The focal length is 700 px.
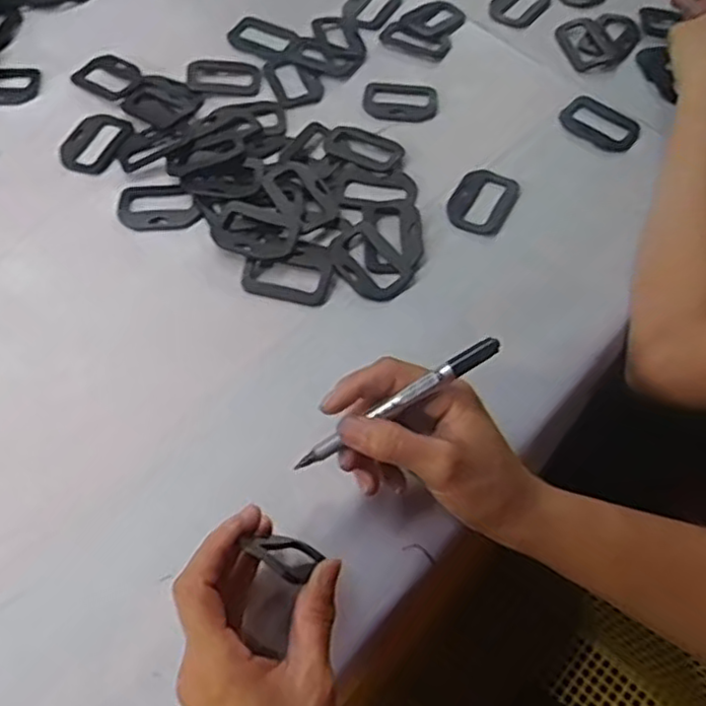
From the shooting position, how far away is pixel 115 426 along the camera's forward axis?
439 mm

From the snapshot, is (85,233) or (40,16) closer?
(85,233)

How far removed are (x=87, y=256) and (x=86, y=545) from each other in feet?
0.685

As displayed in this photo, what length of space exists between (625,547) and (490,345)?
0.129 metres

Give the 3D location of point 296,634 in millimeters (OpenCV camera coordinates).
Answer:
(-26, 129, 322)

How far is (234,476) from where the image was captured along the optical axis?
0.420 metres

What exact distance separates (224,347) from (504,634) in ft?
0.967

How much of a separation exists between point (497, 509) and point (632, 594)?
9.3 cm

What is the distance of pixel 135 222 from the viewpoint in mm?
516

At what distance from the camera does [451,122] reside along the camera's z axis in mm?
574

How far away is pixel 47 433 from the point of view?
1.438ft

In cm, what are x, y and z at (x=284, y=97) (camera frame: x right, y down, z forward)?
(-5.7, -21.3, 58.6)

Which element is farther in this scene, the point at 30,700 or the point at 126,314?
the point at 126,314

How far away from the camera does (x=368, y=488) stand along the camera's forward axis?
14.95 inches

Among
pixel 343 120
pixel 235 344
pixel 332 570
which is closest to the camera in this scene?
pixel 332 570

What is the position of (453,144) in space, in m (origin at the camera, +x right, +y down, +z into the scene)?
(0.081, -0.167, 0.563)

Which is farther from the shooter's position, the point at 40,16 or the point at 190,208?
the point at 40,16

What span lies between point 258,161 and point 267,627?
0.330m

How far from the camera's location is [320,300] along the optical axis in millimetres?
483

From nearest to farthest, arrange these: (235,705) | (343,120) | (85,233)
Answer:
(235,705)
(85,233)
(343,120)

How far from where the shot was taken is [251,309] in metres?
0.481

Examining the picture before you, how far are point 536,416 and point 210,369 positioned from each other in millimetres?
210

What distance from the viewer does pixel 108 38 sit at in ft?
2.046
